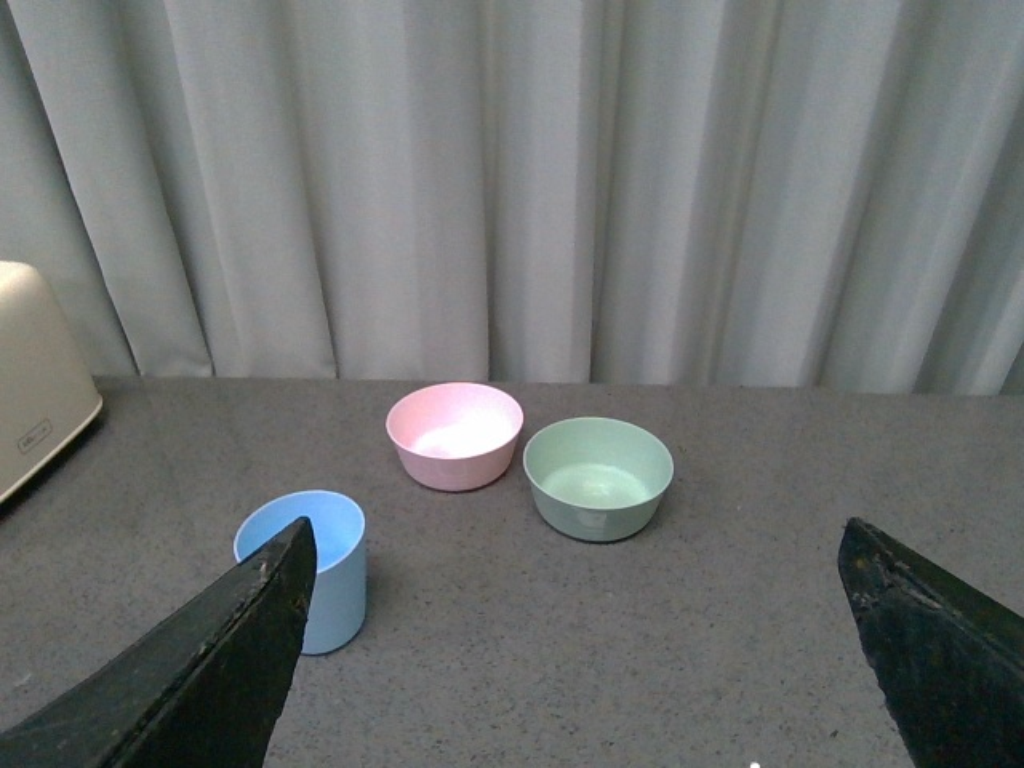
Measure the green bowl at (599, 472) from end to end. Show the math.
True size ≈ 11.4 cm
Edges: (530, 480), (671, 480)
Apparent size = 671 - 530 = 141 px
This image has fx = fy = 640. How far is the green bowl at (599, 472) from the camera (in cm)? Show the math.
Distance = focal length * true size / apparent size = 640 * 11.4 / 141 = 51.7 cm
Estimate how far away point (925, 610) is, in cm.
8.1
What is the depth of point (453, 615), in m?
0.437
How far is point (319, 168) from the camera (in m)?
0.617
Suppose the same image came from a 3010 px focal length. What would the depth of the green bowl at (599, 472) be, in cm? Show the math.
Distance = focal length * true size / apparent size = 3010 * 11.4 / 141 = 243.4 cm
